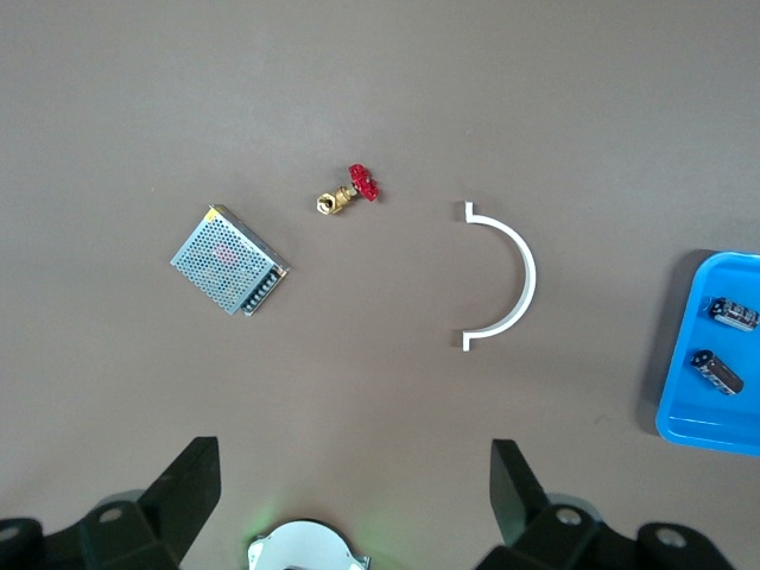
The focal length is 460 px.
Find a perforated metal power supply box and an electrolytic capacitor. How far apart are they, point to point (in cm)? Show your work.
Perforated metal power supply box: pixel (228, 261), depth: about 61.7 cm
Electrolytic capacitor: pixel (708, 365), depth: about 59.3 cm
Difference across the image: about 64.4 cm
Depth difference = 61.7 - 59.3 = 2.4 cm
Distance = sqrt(difference across the image^2 + depth difference^2) = sqrt(64.4^2 + 2.4^2) = 64.4 cm
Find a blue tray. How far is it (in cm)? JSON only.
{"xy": [697, 416], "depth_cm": 63.6}
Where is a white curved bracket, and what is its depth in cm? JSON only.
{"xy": [489, 331], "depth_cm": 61.4}
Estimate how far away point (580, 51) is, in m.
0.555
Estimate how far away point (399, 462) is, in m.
0.692
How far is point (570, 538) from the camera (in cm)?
9.7
